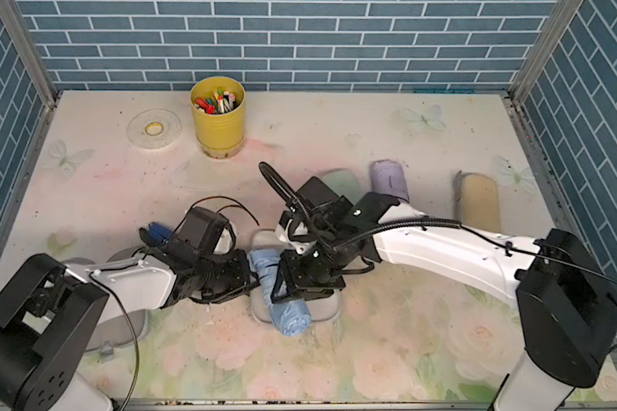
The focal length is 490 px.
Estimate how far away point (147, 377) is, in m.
0.81
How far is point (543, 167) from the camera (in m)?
1.16
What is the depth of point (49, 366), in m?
0.44
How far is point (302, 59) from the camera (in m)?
1.19
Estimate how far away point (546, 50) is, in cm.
115.9
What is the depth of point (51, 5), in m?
1.07
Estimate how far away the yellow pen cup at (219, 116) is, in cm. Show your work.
Physical size ≈ 10.6 cm
Opposite edges: (193, 116), (245, 116)
Size in the image = 245 - 193 = 52 px
Depth = focal length · physical size / size in the image = 490 · 10.6 / 52 = 99.9 cm
